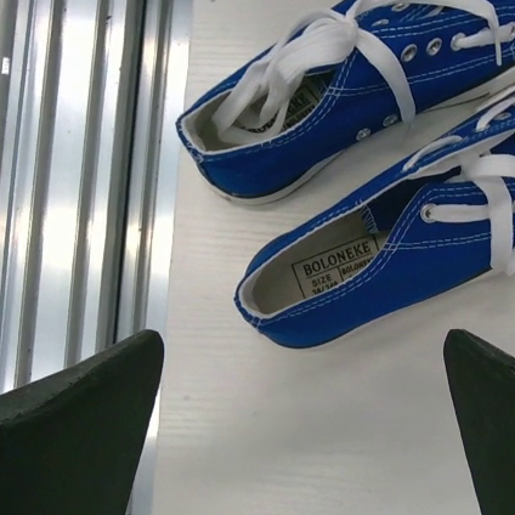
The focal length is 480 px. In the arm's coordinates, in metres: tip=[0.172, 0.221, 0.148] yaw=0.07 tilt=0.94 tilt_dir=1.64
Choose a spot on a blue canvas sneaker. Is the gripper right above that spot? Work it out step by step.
Blue canvas sneaker: pixel (405, 49)
Where the gripper would land: (303, 330)
Gap right in the image ≈ 0.046 m
Gap up in the image ≈ 0.132 m
Image right, in the arm's axes = (cos(yaw), sin(yaw)) = (cos(0.07), sin(0.07)) = (0.998, 0.070)
Image up, in the arm's axes = (-sin(yaw), cos(yaw)) = (-0.070, 0.998)
Move = gap right × image right + gap up × image up = 0.046 × (0.998, 0.070) + 0.132 × (-0.070, 0.998) = (0.037, 0.135) m
Goal = tip + move = (0.172, 0.221) + (0.037, 0.135) = (0.209, 0.356) m
Length of the move = √(0.037² + 0.135²) = 0.140 m
Lined up (within 0.02 m)? 0.140 ≥ 0.02, so no
